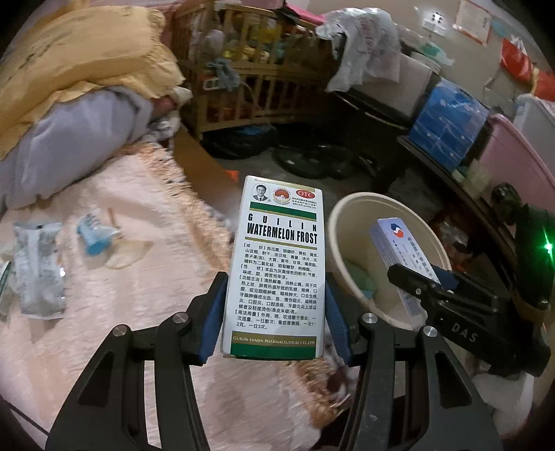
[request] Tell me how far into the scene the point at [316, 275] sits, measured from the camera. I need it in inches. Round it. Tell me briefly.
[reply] The point at [316, 275] is at a depth of 4 inches.
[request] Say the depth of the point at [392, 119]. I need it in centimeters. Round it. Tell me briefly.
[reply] The point at [392, 119] is at a depth of 83 centimeters.
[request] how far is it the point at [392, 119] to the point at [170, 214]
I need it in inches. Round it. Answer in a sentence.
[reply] The actual distance between the point at [392, 119] and the point at [170, 214] is close to 41 inches.
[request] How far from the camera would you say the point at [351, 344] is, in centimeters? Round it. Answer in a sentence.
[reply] Measured from the camera, the point at [351, 344] is 7 centimeters away.
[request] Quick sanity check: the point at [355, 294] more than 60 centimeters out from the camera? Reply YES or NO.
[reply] NO
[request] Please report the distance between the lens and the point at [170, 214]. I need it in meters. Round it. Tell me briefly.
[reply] The point at [170, 214] sits 0.24 meters from the camera.
